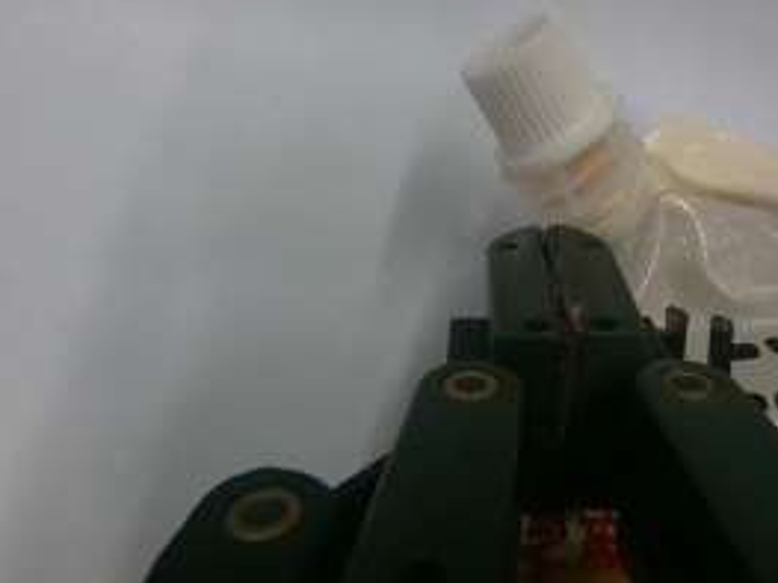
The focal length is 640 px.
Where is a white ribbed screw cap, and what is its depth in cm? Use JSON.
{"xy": [539, 96], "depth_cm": 9.3}
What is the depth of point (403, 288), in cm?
12.2
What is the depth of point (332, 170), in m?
0.130
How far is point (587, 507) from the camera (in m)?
0.077
